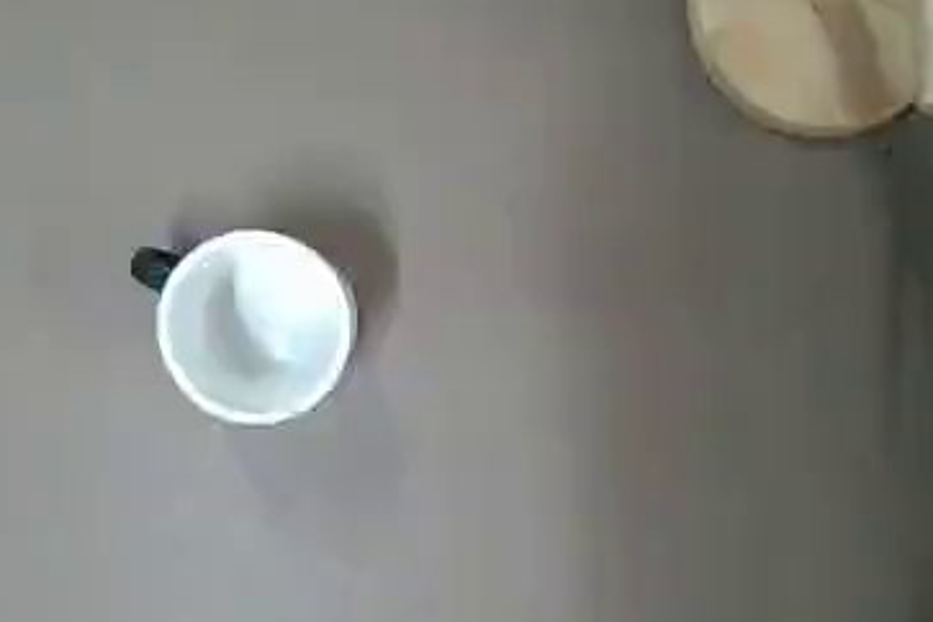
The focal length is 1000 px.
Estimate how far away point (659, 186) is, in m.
0.568
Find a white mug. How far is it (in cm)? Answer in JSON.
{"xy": [253, 312], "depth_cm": 57.8}
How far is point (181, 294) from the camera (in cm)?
52.1
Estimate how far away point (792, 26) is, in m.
0.547
